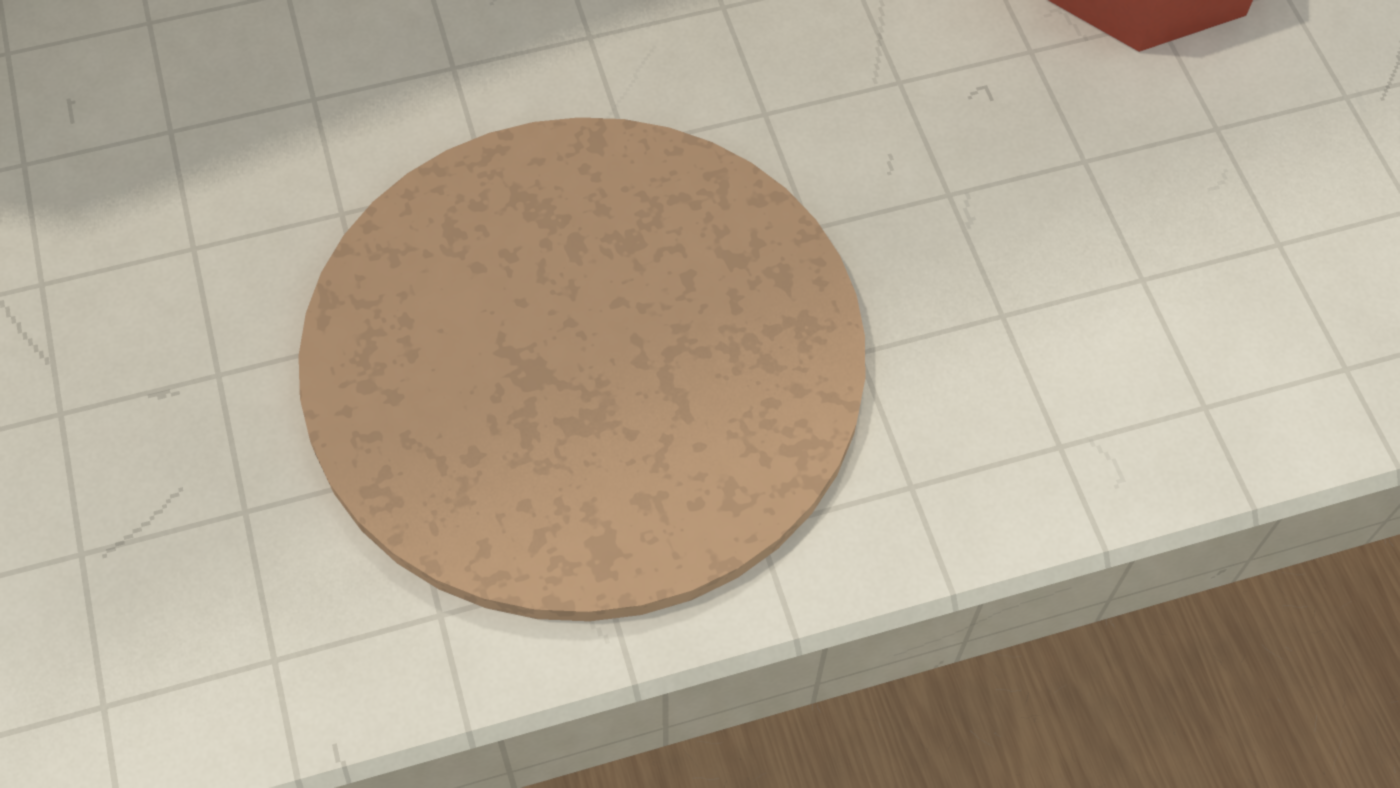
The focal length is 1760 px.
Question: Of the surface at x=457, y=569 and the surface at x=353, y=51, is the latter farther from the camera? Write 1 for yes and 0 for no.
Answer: 1

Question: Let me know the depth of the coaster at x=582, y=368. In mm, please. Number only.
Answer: 278

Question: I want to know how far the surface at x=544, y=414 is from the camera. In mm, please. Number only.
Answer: 274

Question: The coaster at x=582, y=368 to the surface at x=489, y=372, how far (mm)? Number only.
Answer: 15

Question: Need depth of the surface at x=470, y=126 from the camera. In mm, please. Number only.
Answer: 305

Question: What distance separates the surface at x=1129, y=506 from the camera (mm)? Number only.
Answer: 272

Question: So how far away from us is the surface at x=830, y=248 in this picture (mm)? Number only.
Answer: 289

